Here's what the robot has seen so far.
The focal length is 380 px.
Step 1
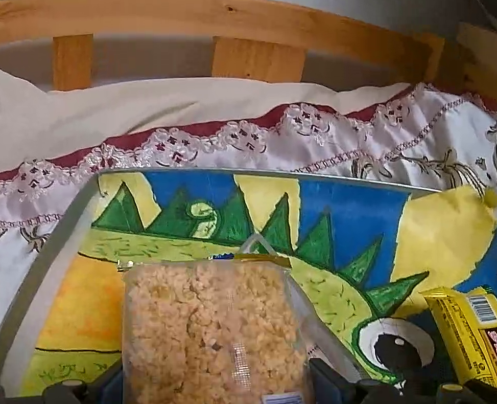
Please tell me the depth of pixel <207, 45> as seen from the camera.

0.431 m

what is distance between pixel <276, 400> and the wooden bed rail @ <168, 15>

0.414 m

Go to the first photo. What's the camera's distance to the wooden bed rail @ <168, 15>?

0.397 m

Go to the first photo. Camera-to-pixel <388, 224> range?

0.311 m

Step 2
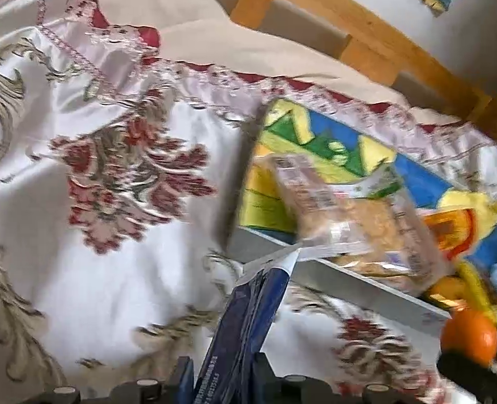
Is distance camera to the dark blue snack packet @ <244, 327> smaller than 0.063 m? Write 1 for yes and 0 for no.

0

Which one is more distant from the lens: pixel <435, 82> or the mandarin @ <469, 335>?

pixel <435, 82>

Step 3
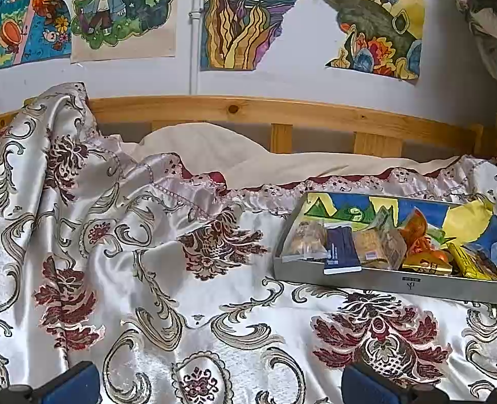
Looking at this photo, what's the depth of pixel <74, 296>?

0.367 m

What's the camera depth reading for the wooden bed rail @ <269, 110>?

0.814 m

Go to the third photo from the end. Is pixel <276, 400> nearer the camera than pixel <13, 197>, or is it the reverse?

pixel <276, 400>

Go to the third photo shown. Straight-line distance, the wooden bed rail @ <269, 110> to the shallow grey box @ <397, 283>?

0.492 m

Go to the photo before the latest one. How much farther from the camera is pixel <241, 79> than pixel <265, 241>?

0.200 m

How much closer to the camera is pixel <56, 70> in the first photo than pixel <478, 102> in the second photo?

0.292 m

